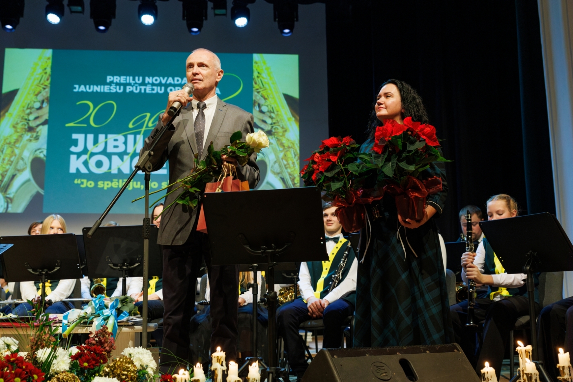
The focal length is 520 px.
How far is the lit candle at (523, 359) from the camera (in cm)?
243.4
